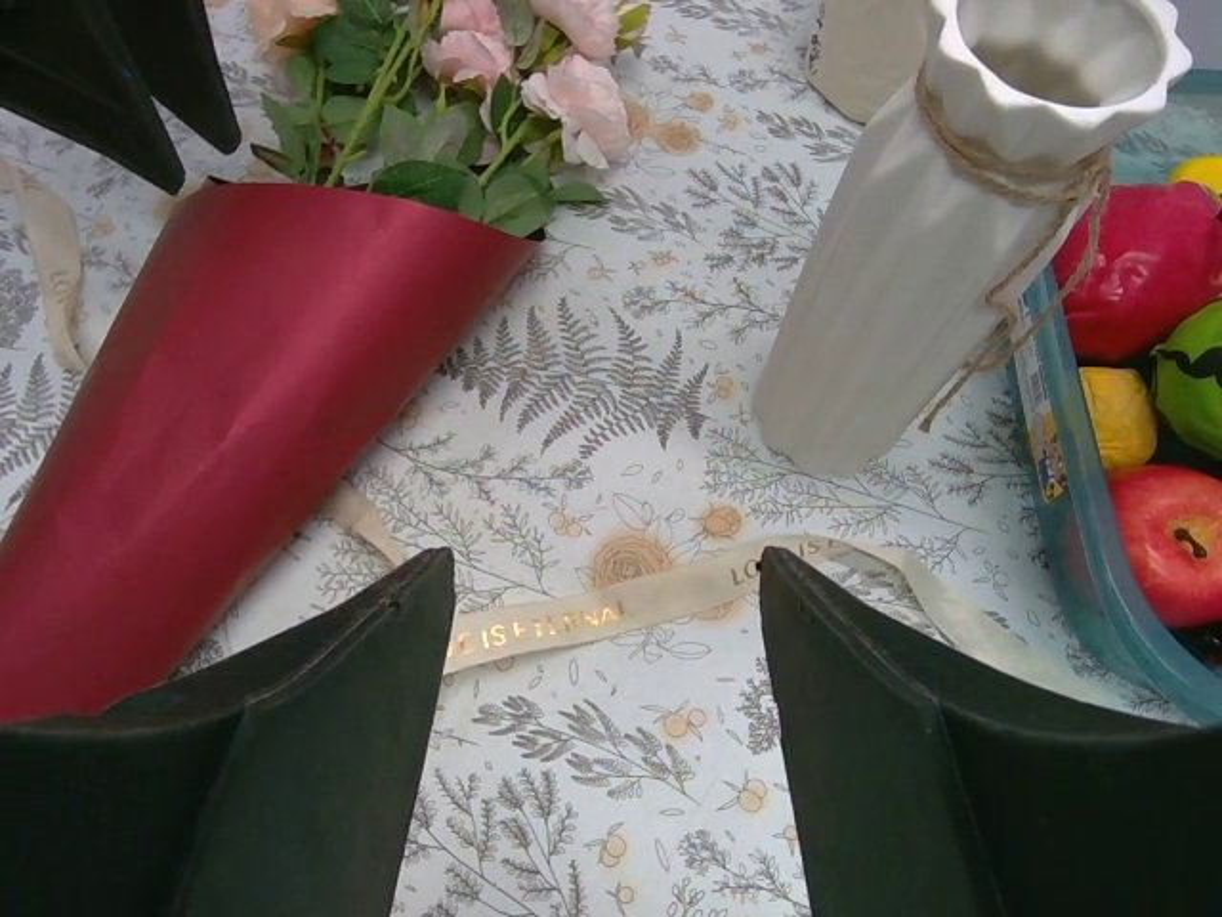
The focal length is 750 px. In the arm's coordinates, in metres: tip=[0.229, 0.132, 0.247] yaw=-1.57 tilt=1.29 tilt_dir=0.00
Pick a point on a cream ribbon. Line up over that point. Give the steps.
Cream ribbon: at (506, 631)
Going straight down, the gripper lands at: (605, 702)
Error right in the picture ≈ -0.049 m
Error up in the picture ≈ 0.033 m
Picture right, in the arm's axes = (cos(yaw), sin(yaw)) = (cos(-1.57), sin(-1.57)) = (0.001, -1.000)
Picture up, in the arm's axes = (-sin(yaw), cos(yaw)) = (1.000, 0.001)
Move = error right · picture right + error up · picture up = -0.049 · (0.001, -1.000) + 0.033 · (1.000, 0.001) = (0.033, 0.049) m
New position = tip + move = (0.229, 0.132) + (0.033, 0.049) = (0.262, 0.181) m
Length of the move = √(0.033² + 0.049²) = 0.059 m
Lined up already (within 0.02 m)? 0.059 ≥ 0.02, so no
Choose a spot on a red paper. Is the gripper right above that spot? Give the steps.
Red paper: at (291, 310)
Going straight down, the gripper lands at: (605, 702)
Error right in the picture ≈ -0.144 m
Error up in the picture ≈ 0.160 m
Picture right, in the arm's axes = (cos(yaw), sin(yaw)) = (cos(-1.57), sin(-1.57)) = (0.001, -1.000)
Picture up, in the arm's axes = (-sin(yaw), cos(yaw)) = (1.000, 0.001)
Move = error right · picture right + error up · picture up = -0.144 · (0.001, -1.000) + 0.160 · (1.000, 0.001) = (0.160, 0.144) m
New position = tip + move = (0.229, 0.132) + (0.160, 0.144) = (0.389, 0.276) m
Length of the move = √(0.160² + 0.144²) = 0.215 m
Lined up (within 0.02 m)? 0.215 ≥ 0.02, so no
